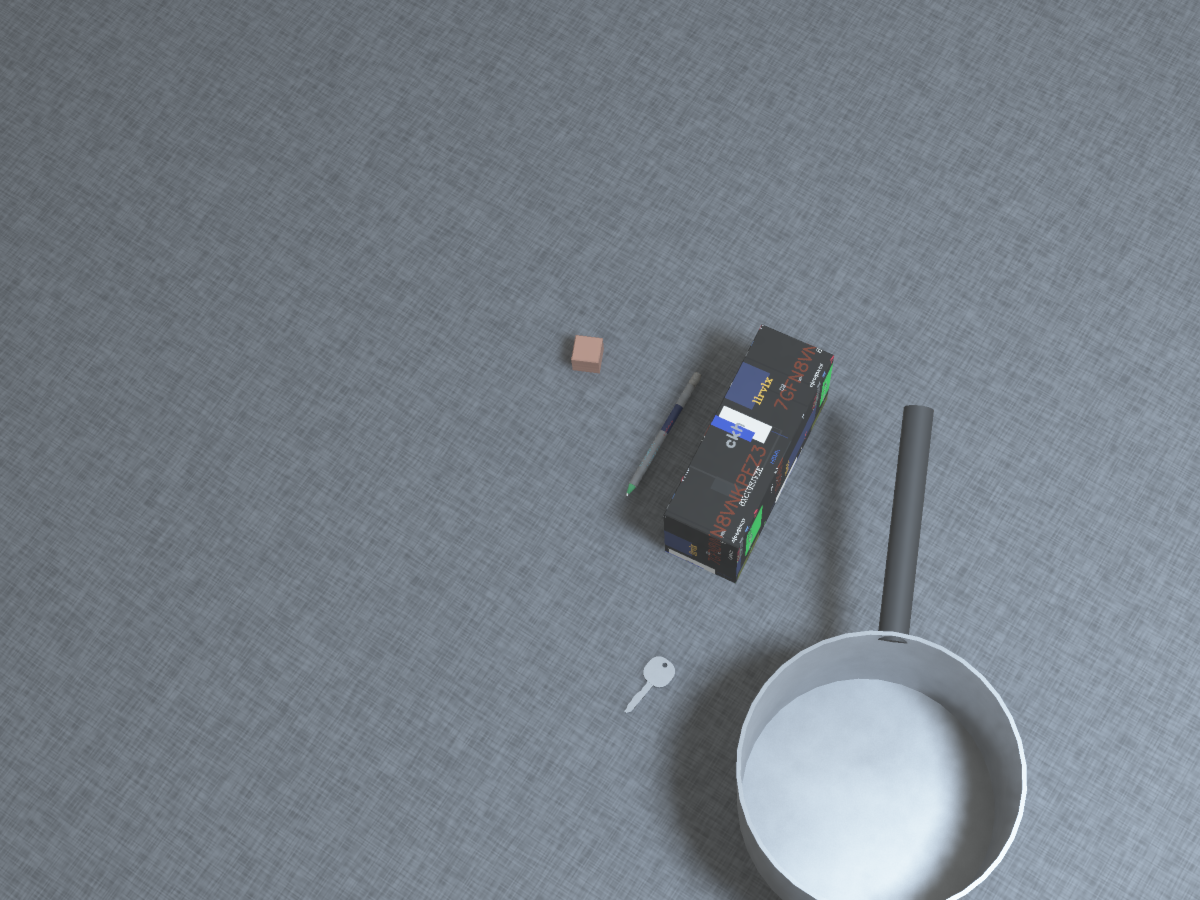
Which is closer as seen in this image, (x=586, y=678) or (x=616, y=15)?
(x=586, y=678)

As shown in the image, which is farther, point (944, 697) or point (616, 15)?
point (616, 15)

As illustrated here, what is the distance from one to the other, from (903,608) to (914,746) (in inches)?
5.36

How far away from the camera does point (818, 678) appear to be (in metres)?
1.433

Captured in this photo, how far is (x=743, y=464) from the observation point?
56.48 inches

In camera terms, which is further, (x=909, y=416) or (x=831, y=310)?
(x=831, y=310)

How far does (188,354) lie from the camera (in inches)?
62.52

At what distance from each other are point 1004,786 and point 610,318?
0.497 m

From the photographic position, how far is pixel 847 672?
1437 millimetres

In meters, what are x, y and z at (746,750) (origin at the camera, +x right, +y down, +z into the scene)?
(0.107, 0.220, 1.396)

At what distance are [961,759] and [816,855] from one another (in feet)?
0.432

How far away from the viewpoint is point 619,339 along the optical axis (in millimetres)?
1574

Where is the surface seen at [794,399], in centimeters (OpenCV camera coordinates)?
(14.8, -3.8, 145.2)

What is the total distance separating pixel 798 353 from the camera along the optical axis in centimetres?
146.6

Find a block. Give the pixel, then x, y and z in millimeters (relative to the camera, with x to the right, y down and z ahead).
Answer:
[587,354], at (-10, -78, 1546)

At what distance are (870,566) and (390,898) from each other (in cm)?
44.7

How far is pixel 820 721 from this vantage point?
144.5 cm

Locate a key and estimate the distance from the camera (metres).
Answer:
[653, 679], 1.463 metres

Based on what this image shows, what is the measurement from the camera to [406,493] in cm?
153.3
